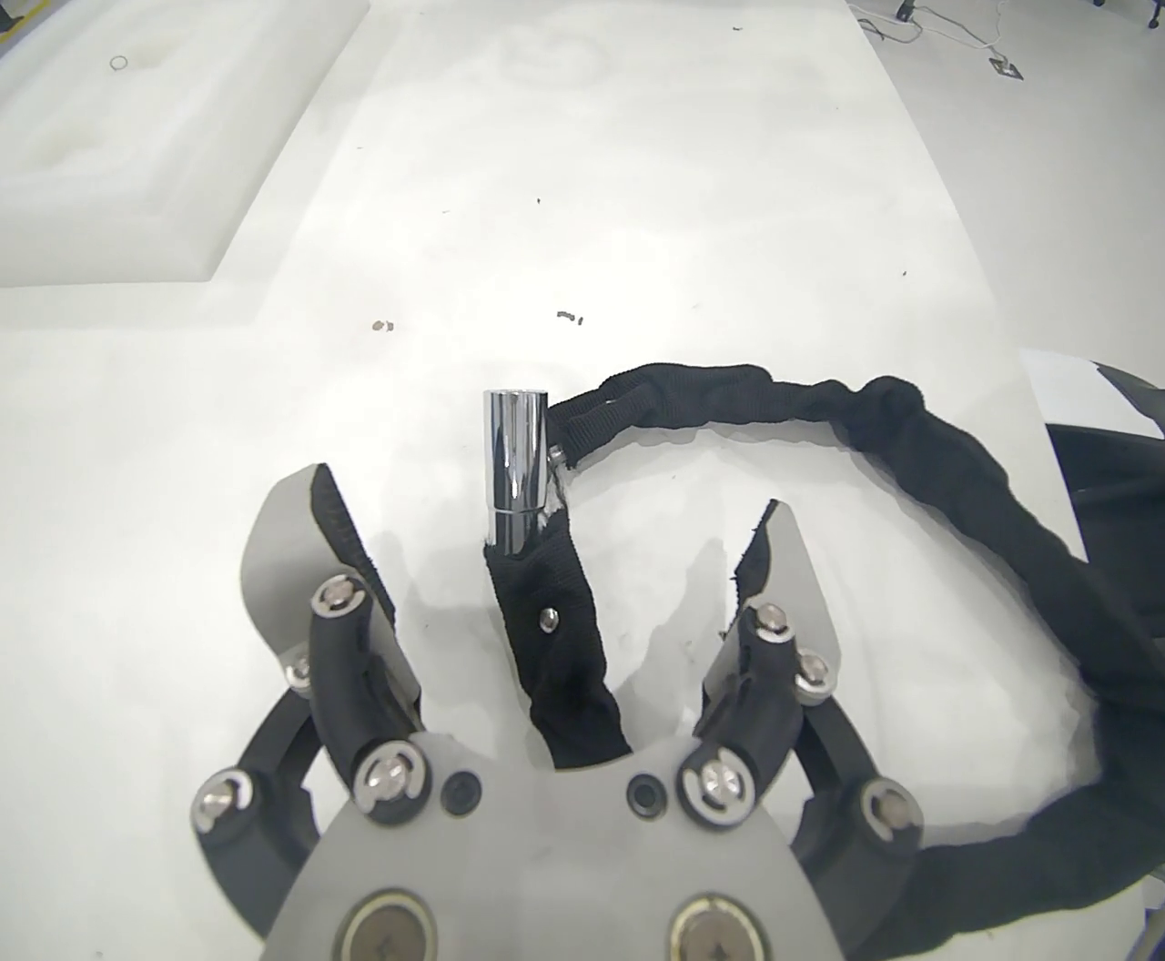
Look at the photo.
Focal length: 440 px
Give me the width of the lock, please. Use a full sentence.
The real width of the lock is roughly 0.7 inches.
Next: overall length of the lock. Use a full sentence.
Measured end to end, the lock is approximately 1.8 inches.
